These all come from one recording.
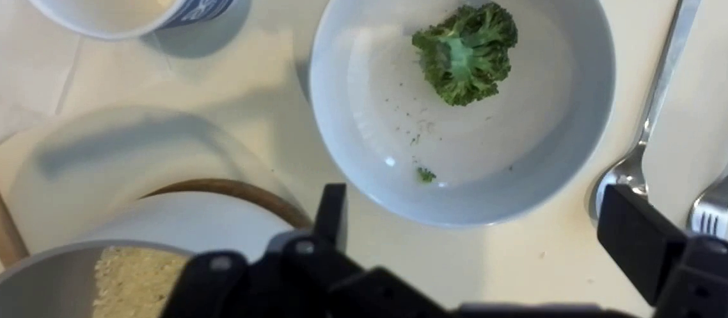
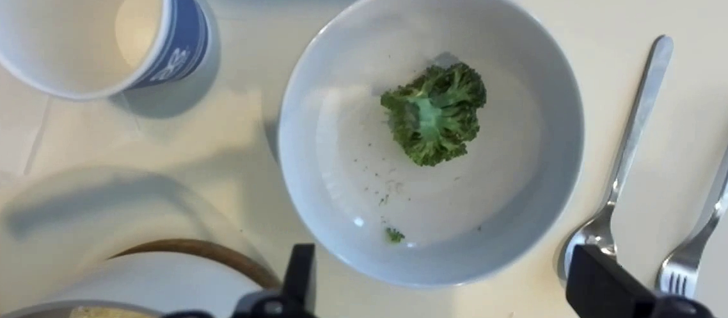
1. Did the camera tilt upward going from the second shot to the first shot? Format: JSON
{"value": "no"}
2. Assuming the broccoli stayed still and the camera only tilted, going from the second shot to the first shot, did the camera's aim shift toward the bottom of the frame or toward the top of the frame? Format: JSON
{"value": "toward the bottom of the frame"}
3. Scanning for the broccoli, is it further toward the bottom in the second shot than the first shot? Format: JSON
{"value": "yes"}
